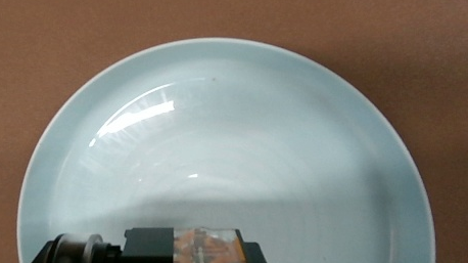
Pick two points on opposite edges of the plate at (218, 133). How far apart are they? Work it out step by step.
Real size ~ 17.0 cm
Opposite edges: (39, 139), (427, 200)
Apparent size = sqrt((427 - 39)**2 + (200 - 139)**2) = 393 px
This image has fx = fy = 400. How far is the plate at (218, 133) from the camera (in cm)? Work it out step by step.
Depth = focal length * real size / apparent size = 400 * 17.0 / 393 = 17.3 cm
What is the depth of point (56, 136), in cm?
18.6
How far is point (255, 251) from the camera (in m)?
0.15
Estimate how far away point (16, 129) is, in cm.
20.9
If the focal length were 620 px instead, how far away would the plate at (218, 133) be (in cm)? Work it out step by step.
Depth = focal length * real size / apparent size = 620 * 17.0 / 393 = 26.8 cm
